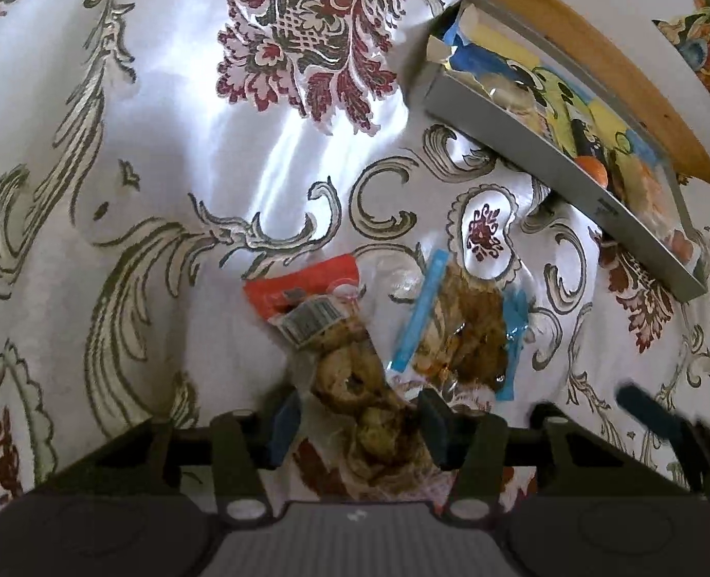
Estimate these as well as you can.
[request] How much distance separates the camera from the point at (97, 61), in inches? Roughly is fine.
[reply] 4 inches
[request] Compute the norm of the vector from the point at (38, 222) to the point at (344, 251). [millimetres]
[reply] 148 millimetres
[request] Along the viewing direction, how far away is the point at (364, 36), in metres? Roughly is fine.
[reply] 0.22 metres
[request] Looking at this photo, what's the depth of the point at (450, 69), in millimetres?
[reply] 219 millimetres
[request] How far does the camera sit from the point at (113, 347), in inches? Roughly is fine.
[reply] 4 inches
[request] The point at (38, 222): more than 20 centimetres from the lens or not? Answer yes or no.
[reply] No
